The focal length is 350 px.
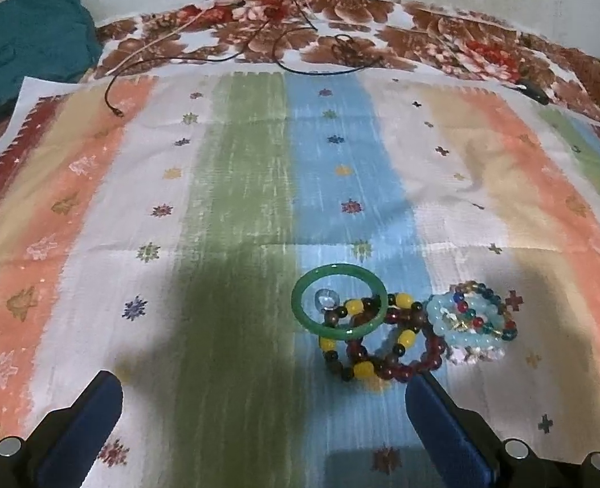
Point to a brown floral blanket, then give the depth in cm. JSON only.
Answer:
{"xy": [428, 38], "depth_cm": 68.0}

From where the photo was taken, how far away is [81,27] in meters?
0.596

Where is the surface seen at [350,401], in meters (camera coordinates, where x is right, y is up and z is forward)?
(0.037, -0.108, 0.225)

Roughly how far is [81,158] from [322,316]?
379 millimetres

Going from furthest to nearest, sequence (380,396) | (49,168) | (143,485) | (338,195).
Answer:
(49,168), (338,195), (380,396), (143,485)

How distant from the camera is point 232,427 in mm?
205

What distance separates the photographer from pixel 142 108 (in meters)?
0.475

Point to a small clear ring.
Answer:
[325,296]

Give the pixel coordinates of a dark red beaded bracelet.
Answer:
(417, 357)

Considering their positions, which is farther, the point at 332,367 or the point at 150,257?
the point at 150,257

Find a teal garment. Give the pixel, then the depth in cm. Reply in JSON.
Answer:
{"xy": [24, 44], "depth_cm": 49.7}

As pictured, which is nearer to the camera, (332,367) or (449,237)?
(332,367)

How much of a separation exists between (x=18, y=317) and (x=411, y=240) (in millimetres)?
381

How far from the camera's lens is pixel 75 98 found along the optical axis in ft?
1.679

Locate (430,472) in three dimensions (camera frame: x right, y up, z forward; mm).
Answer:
(95, -153, 191)

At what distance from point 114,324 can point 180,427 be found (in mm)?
103

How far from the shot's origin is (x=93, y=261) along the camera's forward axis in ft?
0.943

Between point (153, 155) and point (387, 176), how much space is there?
0.279 meters

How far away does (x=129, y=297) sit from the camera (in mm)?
265

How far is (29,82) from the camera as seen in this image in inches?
19.36

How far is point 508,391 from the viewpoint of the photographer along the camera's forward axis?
0.745 feet

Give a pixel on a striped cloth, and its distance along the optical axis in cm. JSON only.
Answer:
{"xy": [245, 220], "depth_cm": 33.0}
